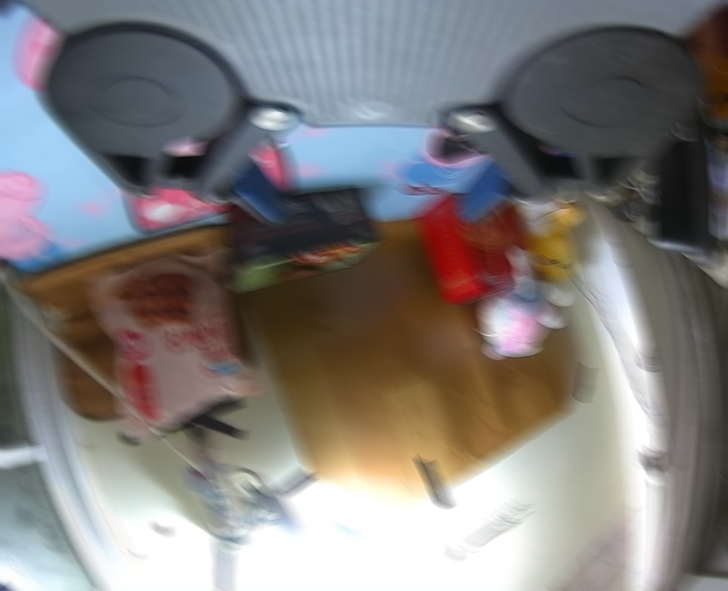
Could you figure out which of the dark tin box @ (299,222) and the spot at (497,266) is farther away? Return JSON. {"value": "spot at (497,266)"}
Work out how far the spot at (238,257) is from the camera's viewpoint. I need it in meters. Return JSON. {"value_m": 0.37}
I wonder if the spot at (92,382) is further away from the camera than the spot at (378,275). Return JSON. {"value": false}
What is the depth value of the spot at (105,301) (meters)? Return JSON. {"value_m": 0.38}
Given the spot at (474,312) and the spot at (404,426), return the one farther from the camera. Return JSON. {"value": "spot at (474,312)"}
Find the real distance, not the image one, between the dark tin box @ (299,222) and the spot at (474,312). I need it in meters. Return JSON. {"value_m": 0.45}
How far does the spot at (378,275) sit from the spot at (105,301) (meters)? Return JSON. {"value_m": 0.48}
